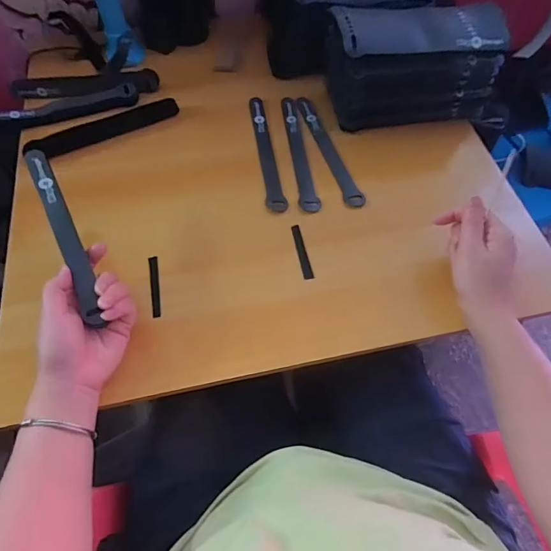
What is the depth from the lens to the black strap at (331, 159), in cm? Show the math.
Edge pixels: (298, 98), (359, 207)
Physical span parallel to the image plane ≈ 16.5 cm
Span in pixels = sqrt((359 - 298)^2 + (207 - 98)^2) = 125 px
Focal length ≈ 400 px
Depth = focal length * physical span / span in pixels = 400 * 16.5 / 125 = 52.8 cm
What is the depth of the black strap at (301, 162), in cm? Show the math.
Edge pixels: (283, 98), (312, 213)
Physical span parallel to the image plane ≈ 15.5 cm
Span in pixels = sqrt((312 - 283)^2 + (213 - 98)^2) = 119 px
Depth = focal length * physical span / span in pixels = 400 * 15.5 / 119 = 52.1 cm
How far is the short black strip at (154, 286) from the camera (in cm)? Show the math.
Edge pixels: (152, 256), (157, 318)
Physical span parallel to the image plane ≈ 6.5 cm
Span in pixels = sqrt((157 - 152)^2 + (318 - 256)^2) = 62 px
Depth = focal length * physical span / span in pixels = 400 * 6.5 / 62 = 41.9 cm
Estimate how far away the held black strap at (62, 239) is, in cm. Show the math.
Edge pixels: (35, 150), (98, 327)
Physical span parallel to the image plane ≈ 18.7 cm
Span in pixels = sqrt((98 - 35)^2 + (327 - 150)^2) = 188 px
Depth = focal length * physical span / span in pixels = 400 * 18.7 / 188 = 39.8 cm
